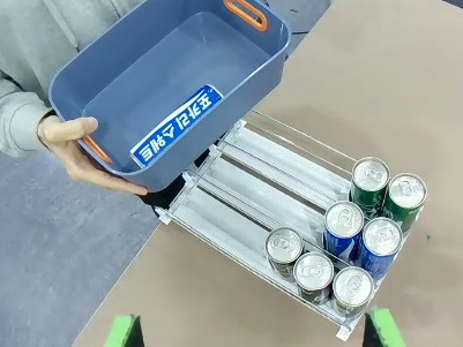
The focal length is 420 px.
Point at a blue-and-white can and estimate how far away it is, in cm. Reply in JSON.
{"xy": [343, 217], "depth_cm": 53.0}
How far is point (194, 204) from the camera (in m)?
0.725
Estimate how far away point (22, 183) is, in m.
1.953
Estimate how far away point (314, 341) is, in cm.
60.1
